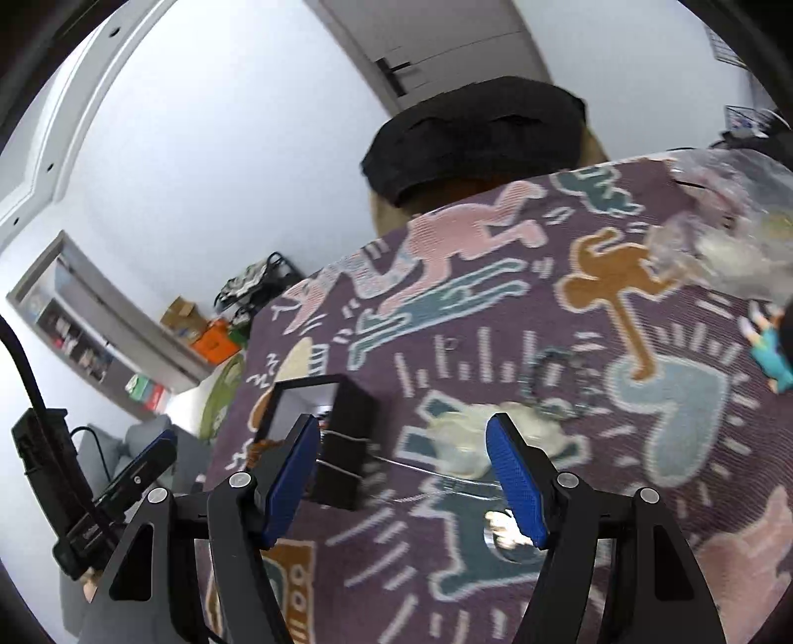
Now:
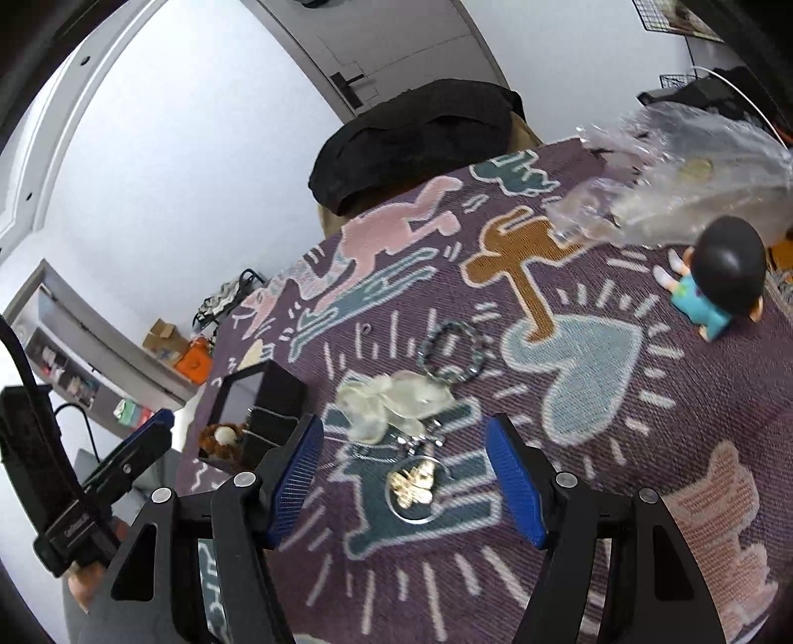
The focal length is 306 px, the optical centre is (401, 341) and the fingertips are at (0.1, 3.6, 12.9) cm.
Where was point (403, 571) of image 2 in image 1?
[502, 611]
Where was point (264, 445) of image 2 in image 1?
[335, 473]
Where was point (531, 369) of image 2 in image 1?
[637, 410]
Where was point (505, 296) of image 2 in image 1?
[605, 326]
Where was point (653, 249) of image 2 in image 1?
[740, 299]
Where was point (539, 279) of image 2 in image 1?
[637, 313]
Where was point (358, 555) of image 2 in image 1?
[449, 596]
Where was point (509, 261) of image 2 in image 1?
[606, 288]
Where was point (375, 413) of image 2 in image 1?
[475, 446]
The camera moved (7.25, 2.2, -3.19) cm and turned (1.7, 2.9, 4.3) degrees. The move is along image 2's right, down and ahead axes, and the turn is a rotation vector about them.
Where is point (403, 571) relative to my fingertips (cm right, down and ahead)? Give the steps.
In image 1: (502, 611)
Lens distortion: too large to triangulate
Depth ≈ 16.6 cm
Right of the camera ≈ 0.2 cm
Down from the camera ≈ 15.8 cm
From the fingertips = (right, down, depth) - fingertips = (0.2, 15.8, 16.6) - (0.1, 3.6, 12.9) = (0.1, 12.2, 3.7) cm
Between the fingers? no
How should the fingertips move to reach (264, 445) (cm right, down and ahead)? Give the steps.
In image 1: (335, 473)
Lens distortion: too large to triangulate
Depth ≈ 25.9 cm
Right of the camera ≈ -13.0 cm
Down from the camera ≈ 9.9 cm
From the fingertips = (right, down, depth) - fingertips = (-13.0, 9.9, 25.9) - (0.1, 3.6, 12.9) = (-13.1, 6.3, 13.0) cm
Between the fingers? no
